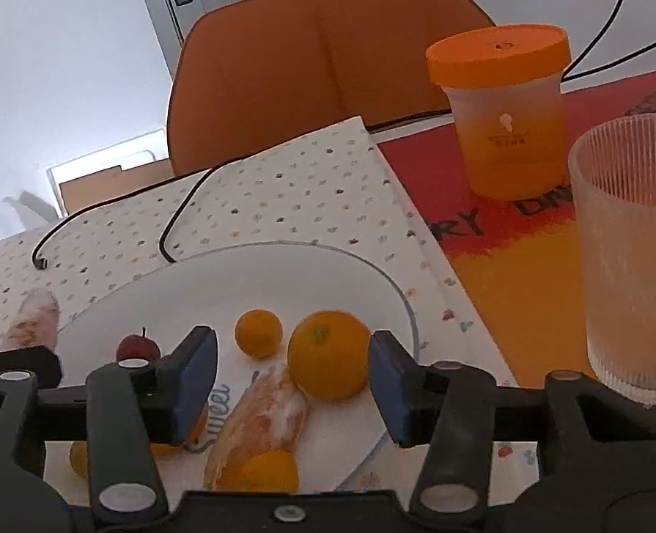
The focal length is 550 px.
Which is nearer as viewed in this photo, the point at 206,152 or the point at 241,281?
the point at 241,281

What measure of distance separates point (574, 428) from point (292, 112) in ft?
2.242

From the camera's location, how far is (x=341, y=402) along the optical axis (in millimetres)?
234

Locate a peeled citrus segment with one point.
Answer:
[264,422]

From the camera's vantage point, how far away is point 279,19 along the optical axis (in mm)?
702

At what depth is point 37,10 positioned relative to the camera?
141.5 centimetres

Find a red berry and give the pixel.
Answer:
(135, 349)

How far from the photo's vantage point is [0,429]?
67 millimetres

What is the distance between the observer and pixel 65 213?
1703mm

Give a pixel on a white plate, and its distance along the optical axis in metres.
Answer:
[370, 283], 0.262 metres

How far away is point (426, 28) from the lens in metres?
0.678

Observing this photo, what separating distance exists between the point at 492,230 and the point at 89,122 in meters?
1.622

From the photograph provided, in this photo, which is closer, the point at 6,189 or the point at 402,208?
the point at 402,208

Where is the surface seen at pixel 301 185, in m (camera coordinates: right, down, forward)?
(-0.023, -0.069, 0.468)

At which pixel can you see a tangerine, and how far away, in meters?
[328,354], 0.229 meters

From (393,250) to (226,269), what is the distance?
0.104m

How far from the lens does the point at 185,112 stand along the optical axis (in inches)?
26.34

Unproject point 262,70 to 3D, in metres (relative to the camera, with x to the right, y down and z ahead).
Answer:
(-0.086, -0.262, 0.696)

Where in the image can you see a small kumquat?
(258,332)

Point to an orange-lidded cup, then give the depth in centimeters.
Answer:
(506, 107), 32.6 centimeters

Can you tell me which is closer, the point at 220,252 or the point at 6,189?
the point at 220,252

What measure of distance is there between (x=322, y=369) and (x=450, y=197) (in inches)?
8.28

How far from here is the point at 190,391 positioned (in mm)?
103
